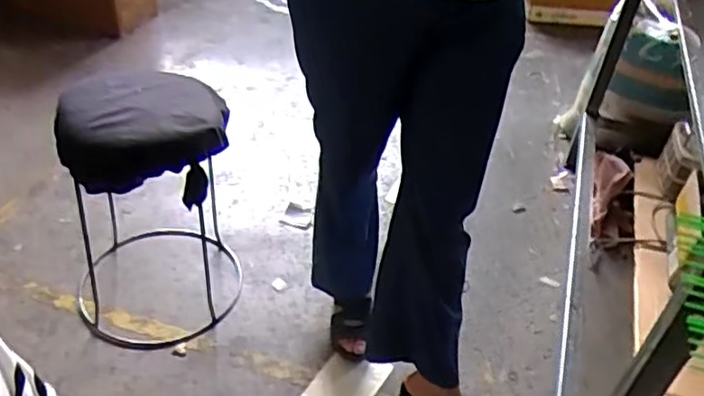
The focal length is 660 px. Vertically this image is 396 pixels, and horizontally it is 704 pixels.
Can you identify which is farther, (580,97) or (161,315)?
(580,97)

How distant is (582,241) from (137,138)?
40.46 inches

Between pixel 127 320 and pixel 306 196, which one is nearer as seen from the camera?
pixel 127 320

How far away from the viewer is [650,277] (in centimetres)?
162.3

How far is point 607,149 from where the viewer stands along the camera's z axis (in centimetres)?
200.3

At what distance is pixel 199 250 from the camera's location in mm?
1758

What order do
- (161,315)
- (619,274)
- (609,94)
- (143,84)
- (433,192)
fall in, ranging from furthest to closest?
(609,94) → (619,274) → (161,315) → (143,84) → (433,192)

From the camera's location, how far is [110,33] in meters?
2.691

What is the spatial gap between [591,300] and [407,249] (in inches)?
27.37

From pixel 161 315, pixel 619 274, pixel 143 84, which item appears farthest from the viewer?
pixel 619 274

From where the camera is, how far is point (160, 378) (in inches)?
54.83

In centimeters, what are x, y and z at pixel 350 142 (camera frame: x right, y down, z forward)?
(-0.2, -10.2, 120.8)

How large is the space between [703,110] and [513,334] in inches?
38.90

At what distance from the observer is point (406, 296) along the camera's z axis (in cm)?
134.9

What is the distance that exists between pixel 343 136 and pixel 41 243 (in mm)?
907

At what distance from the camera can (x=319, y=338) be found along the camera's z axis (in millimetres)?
1506

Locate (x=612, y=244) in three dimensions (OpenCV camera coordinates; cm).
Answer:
(69.0, 12.3, 174.3)

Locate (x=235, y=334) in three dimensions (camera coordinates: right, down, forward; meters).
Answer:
(-0.270, 0.316, 1.521)

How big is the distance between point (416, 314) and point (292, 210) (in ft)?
2.338

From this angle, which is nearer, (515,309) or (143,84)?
(143,84)

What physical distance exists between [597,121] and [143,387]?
144.3cm

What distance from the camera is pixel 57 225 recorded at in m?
1.677

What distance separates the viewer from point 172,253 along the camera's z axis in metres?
1.740
